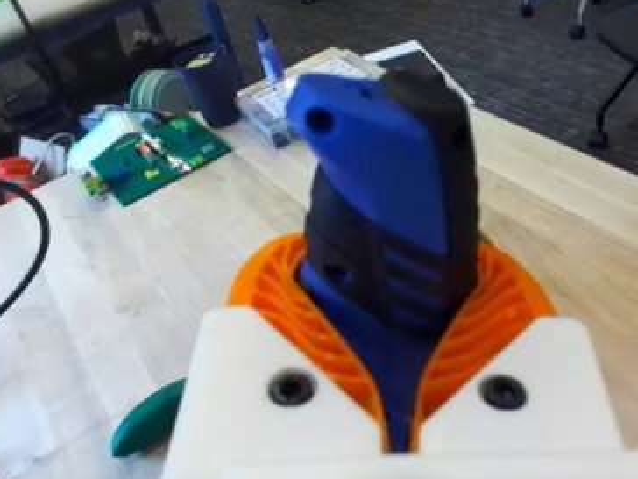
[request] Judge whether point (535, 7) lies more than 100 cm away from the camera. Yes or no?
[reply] yes
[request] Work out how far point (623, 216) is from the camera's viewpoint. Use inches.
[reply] approximately 24.1 in
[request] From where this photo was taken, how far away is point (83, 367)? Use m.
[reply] approximately 0.644 m
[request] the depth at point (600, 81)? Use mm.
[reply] approximately 2278 mm
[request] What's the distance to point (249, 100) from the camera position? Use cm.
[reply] approximately 91.0 cm
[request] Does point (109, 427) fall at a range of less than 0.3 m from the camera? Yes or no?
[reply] no
